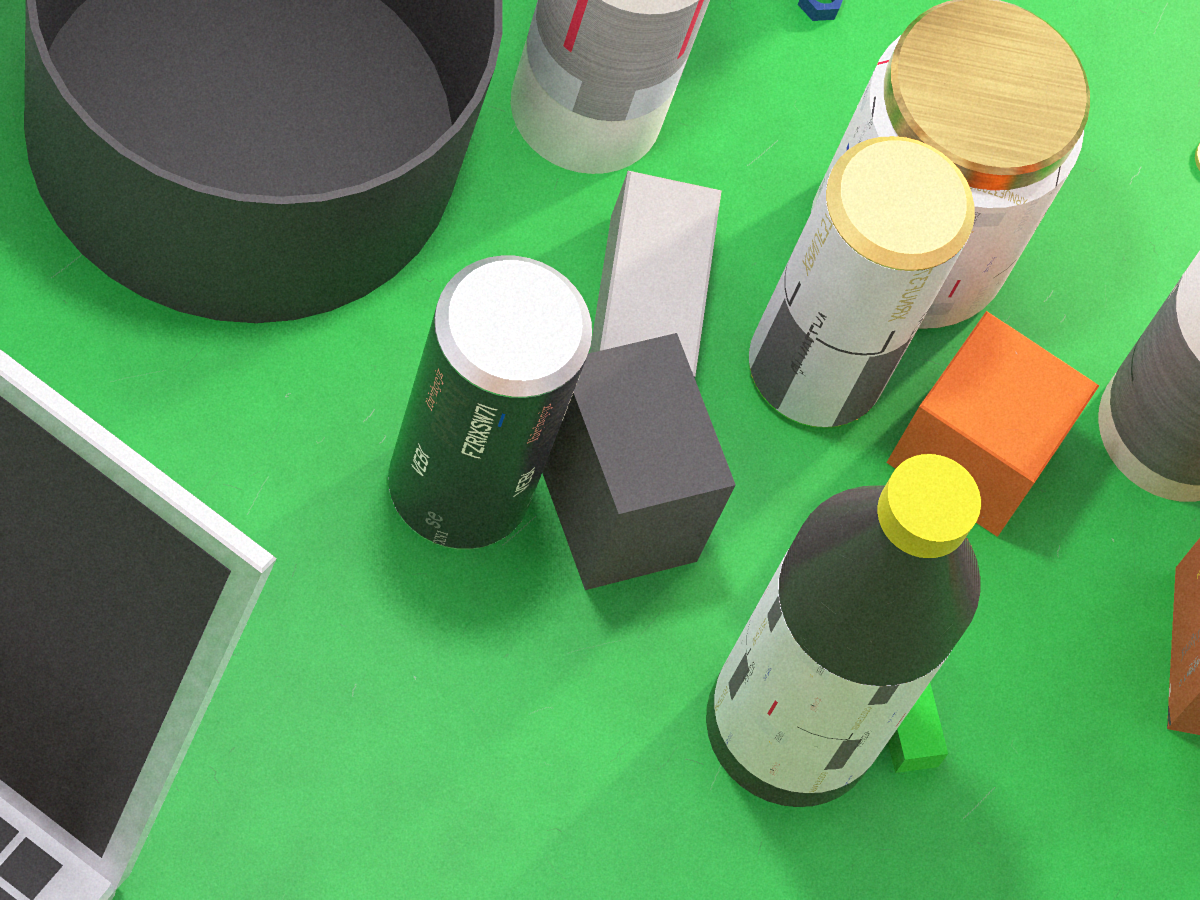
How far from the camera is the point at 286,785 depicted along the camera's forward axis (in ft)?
4.07

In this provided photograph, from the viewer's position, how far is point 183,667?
3.659 ft

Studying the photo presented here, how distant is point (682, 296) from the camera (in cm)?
131.1

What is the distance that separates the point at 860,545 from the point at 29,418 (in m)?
0.26

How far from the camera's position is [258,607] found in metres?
1.27

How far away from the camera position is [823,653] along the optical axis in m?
1.16

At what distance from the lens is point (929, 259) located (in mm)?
1224

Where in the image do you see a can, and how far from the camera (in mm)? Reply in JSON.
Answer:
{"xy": [488, 400], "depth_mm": 1180}

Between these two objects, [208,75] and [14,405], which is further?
[208,75]

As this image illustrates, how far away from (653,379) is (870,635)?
0.16 meters

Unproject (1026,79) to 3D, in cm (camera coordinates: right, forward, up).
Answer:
(15.3, 127.7, 13.3)

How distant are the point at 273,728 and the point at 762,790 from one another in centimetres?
17.5

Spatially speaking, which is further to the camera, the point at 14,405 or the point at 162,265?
the point at 162,265

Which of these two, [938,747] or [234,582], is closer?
[234,582]

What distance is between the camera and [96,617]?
1.12 meters

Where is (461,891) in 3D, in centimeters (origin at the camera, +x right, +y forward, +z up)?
(-4.8, 123.6, -15.3)

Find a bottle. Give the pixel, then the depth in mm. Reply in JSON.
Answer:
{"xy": [848, 634], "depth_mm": 1145}

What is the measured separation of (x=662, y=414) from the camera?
125.3 cm

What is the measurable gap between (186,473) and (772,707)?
0.770 ft
